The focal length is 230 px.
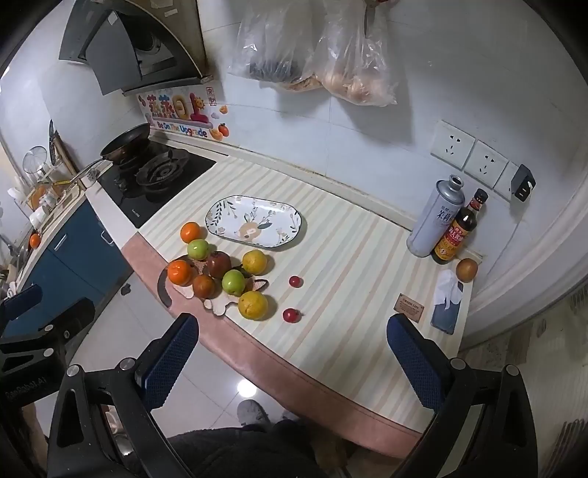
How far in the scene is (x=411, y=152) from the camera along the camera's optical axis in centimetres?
45.5

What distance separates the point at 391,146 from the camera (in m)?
0.477

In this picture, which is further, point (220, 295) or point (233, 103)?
point (233, 103)

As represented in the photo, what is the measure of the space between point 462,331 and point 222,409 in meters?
1.184

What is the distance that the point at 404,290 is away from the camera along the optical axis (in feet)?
1.687

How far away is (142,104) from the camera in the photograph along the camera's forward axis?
3.051 ft

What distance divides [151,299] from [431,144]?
5.604 ft

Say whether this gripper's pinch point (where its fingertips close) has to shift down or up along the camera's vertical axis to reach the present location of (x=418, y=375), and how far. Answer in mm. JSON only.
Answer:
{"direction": "down", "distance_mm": 19}

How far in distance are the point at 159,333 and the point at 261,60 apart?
1.496 meters

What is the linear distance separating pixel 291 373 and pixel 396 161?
55.1 centimetres

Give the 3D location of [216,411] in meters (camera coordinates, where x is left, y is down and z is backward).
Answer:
(0.418, 0.884, -0.968)

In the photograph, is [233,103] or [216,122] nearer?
[233,103]

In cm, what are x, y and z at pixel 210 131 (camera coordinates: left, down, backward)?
(34.6, -50.1, -82.4)

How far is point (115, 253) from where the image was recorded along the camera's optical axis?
1235 mm

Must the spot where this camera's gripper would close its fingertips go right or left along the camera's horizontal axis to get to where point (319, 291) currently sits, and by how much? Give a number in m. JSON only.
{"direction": "right", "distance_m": 0.061}

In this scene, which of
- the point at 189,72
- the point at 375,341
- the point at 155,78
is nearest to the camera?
the point at 375,341

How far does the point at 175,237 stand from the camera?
2.068 feet

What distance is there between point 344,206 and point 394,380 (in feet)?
1.649

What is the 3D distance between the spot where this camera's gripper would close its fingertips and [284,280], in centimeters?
41.5

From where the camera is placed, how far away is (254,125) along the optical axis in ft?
2.232

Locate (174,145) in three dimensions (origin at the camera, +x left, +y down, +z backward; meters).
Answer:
(0.613, -0.546, -0.982)

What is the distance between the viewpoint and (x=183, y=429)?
87.8 cm

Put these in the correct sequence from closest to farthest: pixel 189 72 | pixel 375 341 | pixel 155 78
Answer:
pixel 375 341 → pixel 189 72 → pixel 155 78

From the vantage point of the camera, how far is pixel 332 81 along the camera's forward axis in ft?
1.082

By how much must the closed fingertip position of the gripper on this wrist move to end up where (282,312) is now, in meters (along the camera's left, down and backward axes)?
(0.024, 0.103, -0.369)

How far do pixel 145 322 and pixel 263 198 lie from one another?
1243mm
